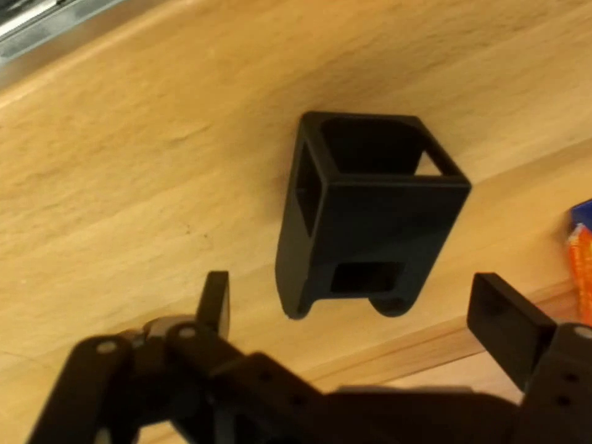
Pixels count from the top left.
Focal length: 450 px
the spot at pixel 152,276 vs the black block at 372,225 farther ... The spot at pixel 152,276.
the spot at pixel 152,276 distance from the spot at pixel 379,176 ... 12 centimeters.
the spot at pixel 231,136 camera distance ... 16 centimeters.
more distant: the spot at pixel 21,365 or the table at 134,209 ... The spot at pixel 21,365.
